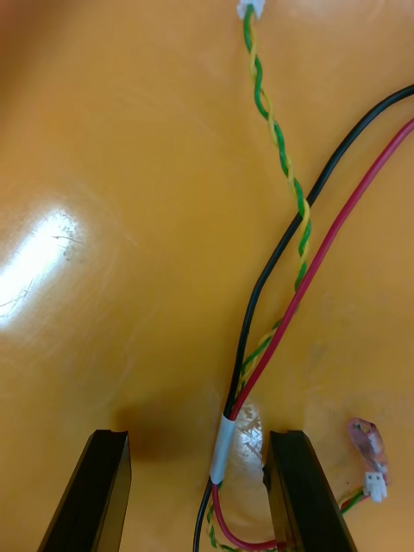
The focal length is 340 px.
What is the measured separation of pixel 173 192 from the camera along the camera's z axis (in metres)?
0.083

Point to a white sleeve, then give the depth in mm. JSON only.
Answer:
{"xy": [223, 448], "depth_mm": 100}

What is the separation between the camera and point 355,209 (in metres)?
0.082

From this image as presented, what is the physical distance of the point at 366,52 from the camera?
0.072 meters

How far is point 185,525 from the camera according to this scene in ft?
0.382

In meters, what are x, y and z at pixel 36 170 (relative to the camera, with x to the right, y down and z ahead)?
(-0.040, -0.026, 0.084)

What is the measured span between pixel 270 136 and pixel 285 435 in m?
0.081

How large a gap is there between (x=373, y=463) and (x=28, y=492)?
11.2cm

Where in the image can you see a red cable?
(345, 216)

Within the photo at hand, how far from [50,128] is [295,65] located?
0.058m

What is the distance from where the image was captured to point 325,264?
0.282ft

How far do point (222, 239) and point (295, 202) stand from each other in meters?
0.020

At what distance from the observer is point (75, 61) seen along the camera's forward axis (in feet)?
0.249

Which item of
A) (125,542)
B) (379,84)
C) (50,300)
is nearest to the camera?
(379,84)

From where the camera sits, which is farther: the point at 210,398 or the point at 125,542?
the point at 125,542

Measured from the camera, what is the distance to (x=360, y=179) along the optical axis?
0.080 metres

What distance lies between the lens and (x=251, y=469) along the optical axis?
0.107 meters

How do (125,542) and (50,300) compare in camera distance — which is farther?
(125,542)

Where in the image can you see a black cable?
(254,299)

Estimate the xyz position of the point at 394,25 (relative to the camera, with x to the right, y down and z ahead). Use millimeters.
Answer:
(41, -52, 70)
